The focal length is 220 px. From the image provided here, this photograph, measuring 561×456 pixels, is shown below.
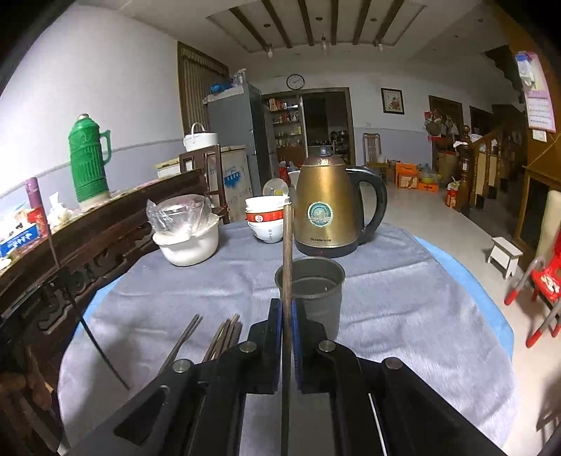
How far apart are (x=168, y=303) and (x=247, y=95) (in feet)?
9.481

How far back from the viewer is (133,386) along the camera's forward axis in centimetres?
20.1

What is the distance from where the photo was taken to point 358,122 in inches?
146.45

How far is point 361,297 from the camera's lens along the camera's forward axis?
0.339m

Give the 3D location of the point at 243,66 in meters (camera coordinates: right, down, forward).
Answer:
(-0.824, -3.697, 3.203)

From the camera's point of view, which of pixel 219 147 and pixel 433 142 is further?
pixel 433 142

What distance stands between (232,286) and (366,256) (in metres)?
0.291

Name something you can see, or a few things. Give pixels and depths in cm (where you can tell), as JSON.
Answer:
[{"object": "cup", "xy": [316, 291]}, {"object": "chopstick", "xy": [288, 253]}, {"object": "tabletop", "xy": [403, 298], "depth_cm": 31.8}]

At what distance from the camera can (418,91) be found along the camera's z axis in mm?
2985

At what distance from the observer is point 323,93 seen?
3620mm

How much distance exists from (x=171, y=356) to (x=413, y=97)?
525.4 centimetres

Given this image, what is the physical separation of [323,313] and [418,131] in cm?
497.9

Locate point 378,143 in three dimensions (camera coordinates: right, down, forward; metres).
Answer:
(1.945, -2.126, 3.742)

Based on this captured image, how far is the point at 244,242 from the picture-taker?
58.3 centimetres

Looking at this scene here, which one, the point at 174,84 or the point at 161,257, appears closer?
the point at 161,257

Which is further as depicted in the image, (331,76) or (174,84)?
(331,76)

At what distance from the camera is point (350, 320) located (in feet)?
0.979

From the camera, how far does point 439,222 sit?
201.2 centimetres
